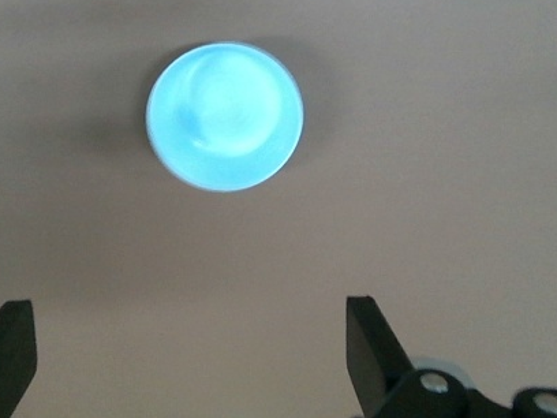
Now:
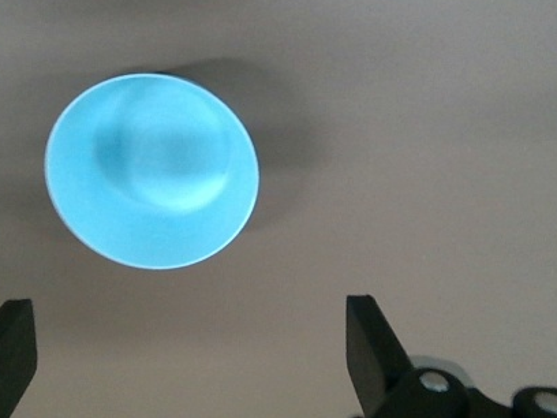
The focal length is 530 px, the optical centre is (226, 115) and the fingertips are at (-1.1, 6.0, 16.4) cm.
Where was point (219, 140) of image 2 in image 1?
[272, 101]
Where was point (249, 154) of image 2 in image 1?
[295, 113]
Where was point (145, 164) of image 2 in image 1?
[209, 120]
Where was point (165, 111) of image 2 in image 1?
[229, 78]
